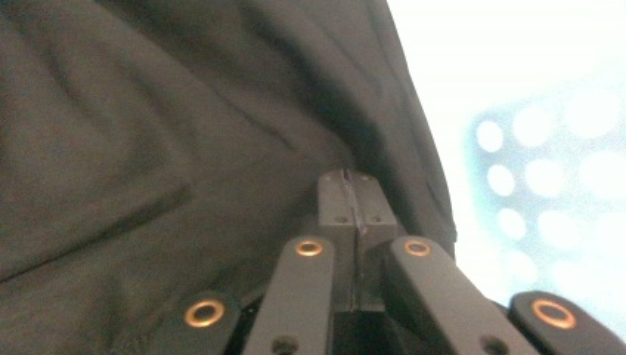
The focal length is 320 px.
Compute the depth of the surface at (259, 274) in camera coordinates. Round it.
~0.12 metres
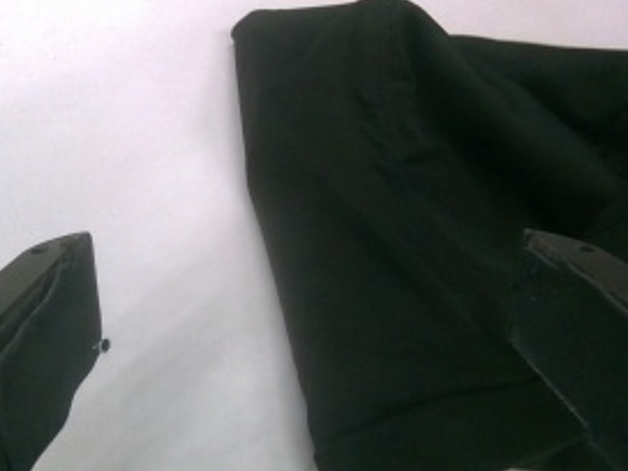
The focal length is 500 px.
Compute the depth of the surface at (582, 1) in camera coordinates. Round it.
~0.32 metres
